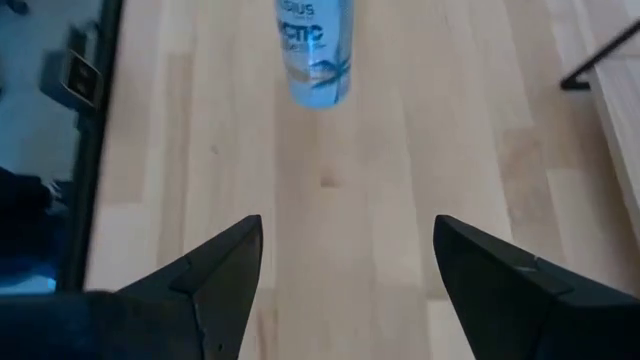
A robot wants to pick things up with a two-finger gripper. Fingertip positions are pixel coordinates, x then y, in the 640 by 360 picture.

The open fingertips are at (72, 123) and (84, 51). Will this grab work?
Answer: Yes

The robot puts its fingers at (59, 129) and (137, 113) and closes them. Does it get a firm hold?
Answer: No

